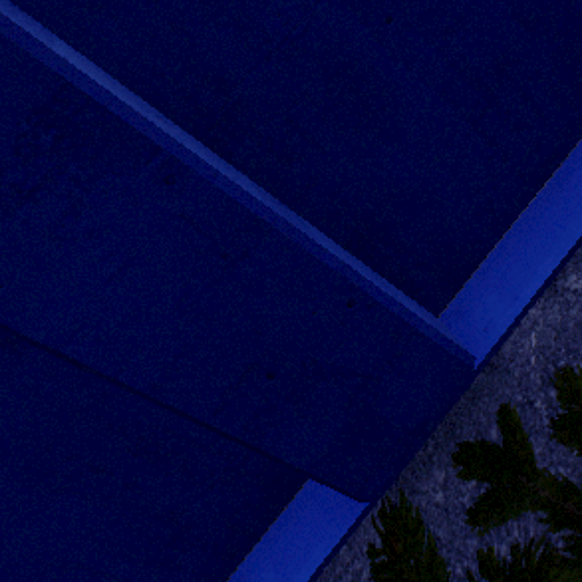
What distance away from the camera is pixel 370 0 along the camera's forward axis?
2.96 meters

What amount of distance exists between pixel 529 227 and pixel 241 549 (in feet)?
8.43

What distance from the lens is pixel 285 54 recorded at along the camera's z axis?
2.99 m

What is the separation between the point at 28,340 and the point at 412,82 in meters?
2.12

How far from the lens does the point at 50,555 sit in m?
3.89

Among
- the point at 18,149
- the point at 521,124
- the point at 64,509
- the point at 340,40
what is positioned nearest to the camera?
the point at 18,149

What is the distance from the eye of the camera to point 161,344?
2.95 metres

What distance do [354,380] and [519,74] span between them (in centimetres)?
192

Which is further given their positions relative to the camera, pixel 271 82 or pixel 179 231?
pixel 271 82

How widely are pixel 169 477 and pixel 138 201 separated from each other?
6.01ft

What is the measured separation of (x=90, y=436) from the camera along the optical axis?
3.64 metres

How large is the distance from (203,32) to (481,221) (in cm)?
194

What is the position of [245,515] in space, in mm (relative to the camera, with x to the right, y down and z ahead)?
(-219, 1258, 4161)

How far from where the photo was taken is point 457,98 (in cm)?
331

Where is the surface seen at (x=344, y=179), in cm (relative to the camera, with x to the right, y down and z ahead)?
(29, -60, 336)

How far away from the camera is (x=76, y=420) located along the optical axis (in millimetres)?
3580

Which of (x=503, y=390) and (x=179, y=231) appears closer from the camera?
(x=179, y=231)

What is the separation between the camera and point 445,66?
321cm

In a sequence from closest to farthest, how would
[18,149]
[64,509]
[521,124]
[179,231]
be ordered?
[18,149], [179,231], [521,124], [64,509]

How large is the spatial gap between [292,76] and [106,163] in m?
1.03

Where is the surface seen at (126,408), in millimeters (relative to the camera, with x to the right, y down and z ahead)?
(-803, 552, 3627)

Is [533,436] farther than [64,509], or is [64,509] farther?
[64,509]

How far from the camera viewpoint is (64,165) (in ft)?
8.22
